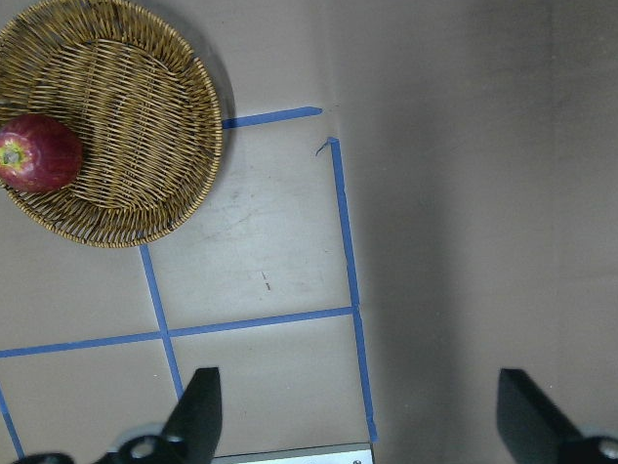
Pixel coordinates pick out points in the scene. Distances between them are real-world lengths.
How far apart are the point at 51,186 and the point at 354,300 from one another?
34.7cm

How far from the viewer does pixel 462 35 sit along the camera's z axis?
0.463 meters

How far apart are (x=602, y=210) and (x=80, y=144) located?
576mm

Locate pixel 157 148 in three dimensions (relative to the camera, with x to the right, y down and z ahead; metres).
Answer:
(-0.165, -0.091, 0.495)

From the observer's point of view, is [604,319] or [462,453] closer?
[604,319]

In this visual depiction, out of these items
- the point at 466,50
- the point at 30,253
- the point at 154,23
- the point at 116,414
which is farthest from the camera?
the point at 116,414

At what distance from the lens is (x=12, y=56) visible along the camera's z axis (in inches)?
17.82

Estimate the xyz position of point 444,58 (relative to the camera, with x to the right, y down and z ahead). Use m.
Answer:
(0.142, -0.181, 0.469)

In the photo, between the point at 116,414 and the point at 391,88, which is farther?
the point at 116,414

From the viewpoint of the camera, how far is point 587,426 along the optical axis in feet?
1.882

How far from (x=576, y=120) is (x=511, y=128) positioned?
0.070 meters

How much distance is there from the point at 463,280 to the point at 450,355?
0.097 metres

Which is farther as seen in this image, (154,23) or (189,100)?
(189,100)

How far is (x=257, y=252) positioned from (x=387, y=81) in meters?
0.238

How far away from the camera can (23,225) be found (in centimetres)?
52.5

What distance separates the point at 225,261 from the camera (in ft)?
1.741

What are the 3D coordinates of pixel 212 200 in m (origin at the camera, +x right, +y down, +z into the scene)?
(-0.109, -0.035, 0.513)

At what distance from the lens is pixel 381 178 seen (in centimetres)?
50.2

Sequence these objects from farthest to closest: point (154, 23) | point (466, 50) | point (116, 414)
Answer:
point (116, 414) > point (466, 50) > point (154, 23)

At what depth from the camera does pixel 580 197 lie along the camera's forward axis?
501mm

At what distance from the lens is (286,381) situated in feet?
1.865

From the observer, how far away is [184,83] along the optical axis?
1.554 ft

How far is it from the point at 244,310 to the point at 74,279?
20.5 centimetres
